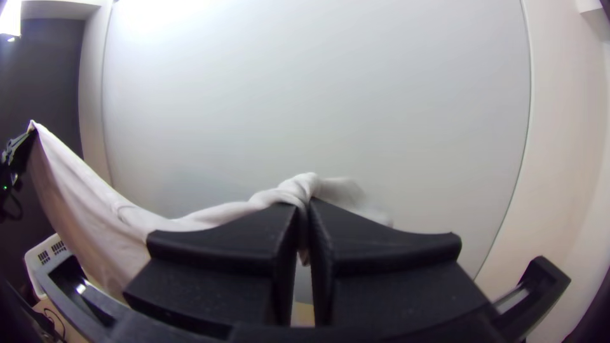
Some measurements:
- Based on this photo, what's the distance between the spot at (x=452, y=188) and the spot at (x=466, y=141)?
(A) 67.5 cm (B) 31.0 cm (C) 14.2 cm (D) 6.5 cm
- (C) 14.2 cm
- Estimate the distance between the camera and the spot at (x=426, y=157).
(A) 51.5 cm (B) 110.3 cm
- (A) 51.5 cm
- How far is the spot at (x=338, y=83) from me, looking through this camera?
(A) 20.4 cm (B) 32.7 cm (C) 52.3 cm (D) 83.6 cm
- (C) 52.3 cm
